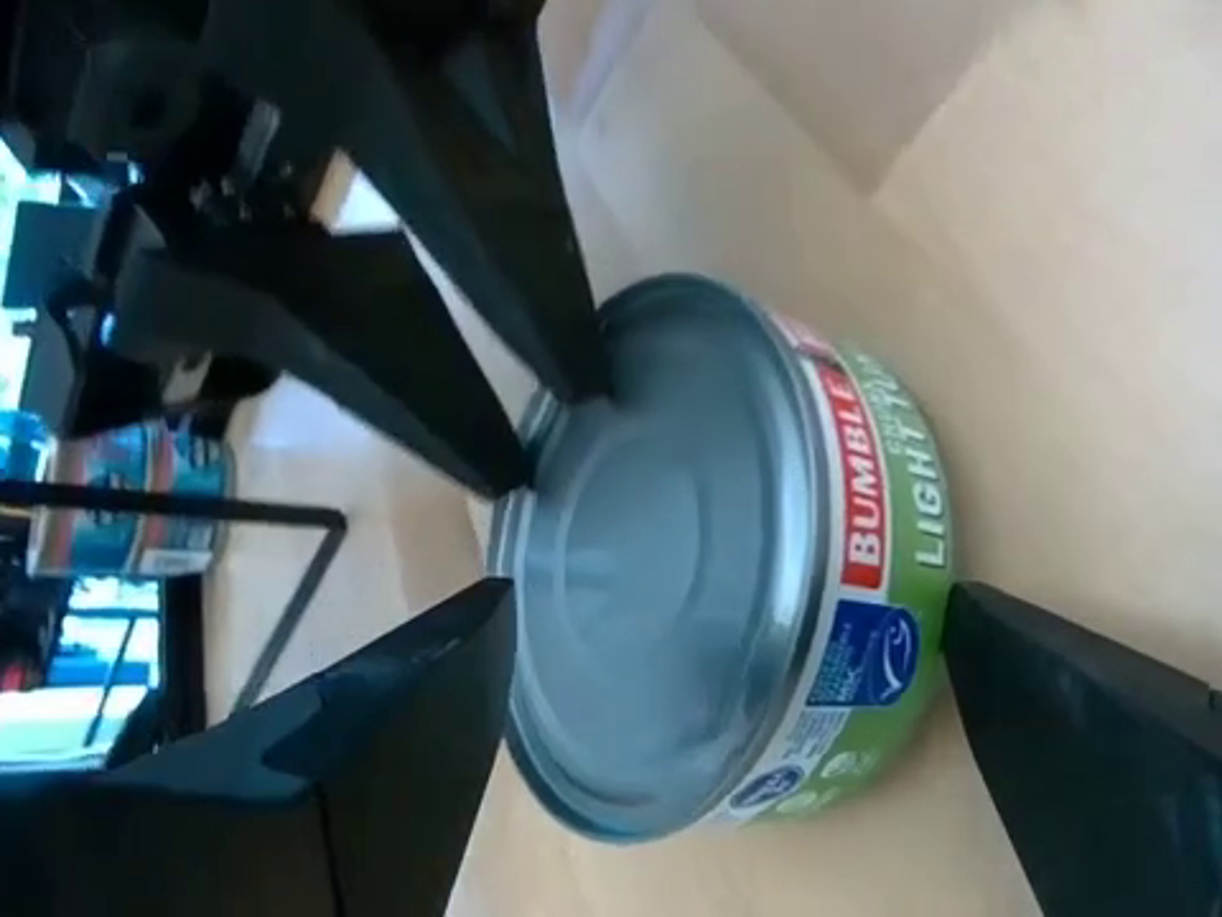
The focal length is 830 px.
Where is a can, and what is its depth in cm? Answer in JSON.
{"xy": [721, 543], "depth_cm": 10.2}
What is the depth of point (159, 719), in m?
0.440
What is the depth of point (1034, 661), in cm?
8.6
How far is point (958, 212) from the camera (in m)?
0.109
